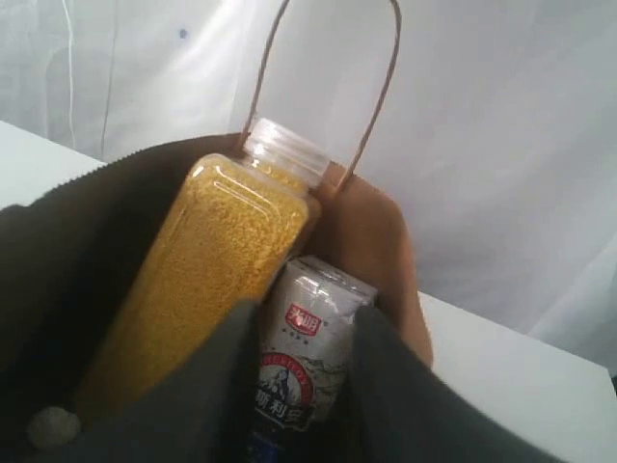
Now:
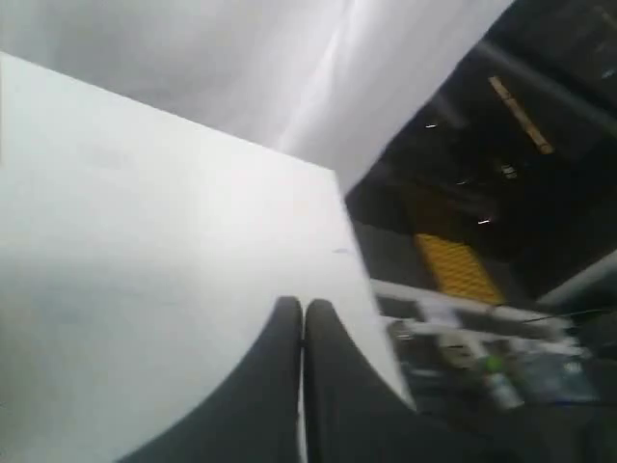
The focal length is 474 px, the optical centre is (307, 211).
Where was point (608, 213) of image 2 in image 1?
out of view
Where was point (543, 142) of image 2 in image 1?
out of view
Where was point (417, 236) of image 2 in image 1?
out of view
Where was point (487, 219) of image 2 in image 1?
out of view
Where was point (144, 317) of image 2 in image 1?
out of view
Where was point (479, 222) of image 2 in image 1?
out of view
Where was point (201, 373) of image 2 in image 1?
out of view
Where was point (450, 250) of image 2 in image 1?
out of view
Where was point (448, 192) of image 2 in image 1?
out of view
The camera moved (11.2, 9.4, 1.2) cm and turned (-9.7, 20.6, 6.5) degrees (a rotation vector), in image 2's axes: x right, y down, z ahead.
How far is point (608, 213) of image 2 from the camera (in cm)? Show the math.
In image 1: out of view, so can't triangulate
Depth: about 227.8 cm
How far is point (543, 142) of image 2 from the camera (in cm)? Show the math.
In image 1: out of view, so can't triangulate
Depth: about 214.9 cm
